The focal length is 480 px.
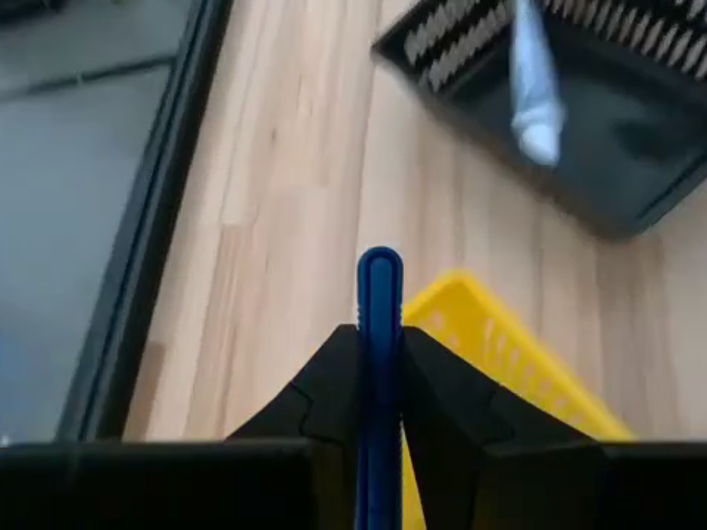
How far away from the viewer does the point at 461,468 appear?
0.212ft

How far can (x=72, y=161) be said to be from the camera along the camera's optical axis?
1.878 metres

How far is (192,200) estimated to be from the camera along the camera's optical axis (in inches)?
12.46

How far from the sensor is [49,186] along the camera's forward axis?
1870 mm

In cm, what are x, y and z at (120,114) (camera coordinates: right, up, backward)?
(-94.6, 61.1, -189.3)

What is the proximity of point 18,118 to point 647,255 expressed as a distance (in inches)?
104.81

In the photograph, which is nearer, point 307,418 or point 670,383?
point 307,418

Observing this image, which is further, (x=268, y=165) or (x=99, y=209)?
(x=99, y=209)

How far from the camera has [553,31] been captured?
10.52 inches

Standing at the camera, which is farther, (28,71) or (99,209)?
(28,71)

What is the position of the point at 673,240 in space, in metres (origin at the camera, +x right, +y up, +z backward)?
(0.137, 0.010, -0.208)

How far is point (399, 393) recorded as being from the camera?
95mm

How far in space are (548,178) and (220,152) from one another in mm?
222

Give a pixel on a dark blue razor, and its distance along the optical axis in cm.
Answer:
(377,301), 9.6 cm

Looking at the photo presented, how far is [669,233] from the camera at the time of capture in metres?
0.210

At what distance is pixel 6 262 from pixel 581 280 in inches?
83.29

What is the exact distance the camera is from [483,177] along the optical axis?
25.0cm

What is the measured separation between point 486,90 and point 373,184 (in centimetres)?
8.2
